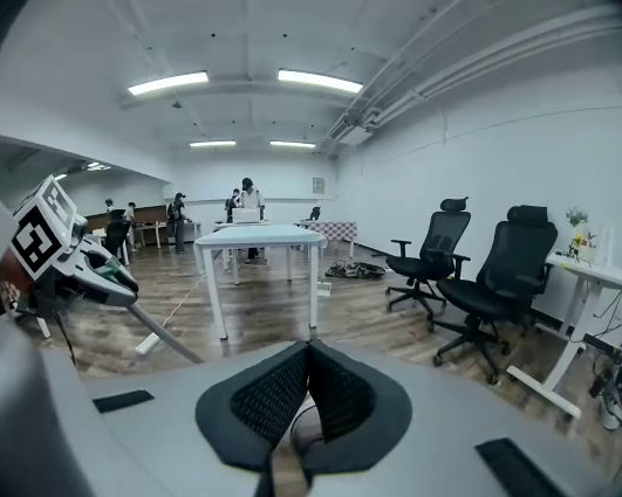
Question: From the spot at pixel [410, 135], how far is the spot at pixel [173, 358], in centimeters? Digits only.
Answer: 443.2

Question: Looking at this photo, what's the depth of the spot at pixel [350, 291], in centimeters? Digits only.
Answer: 201.6

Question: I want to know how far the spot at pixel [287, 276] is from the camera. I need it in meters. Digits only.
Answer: 2.423

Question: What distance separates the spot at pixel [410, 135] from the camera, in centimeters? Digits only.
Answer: 276.8

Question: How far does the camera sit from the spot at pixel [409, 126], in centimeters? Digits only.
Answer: 275.6

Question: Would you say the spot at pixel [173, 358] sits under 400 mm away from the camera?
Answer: No

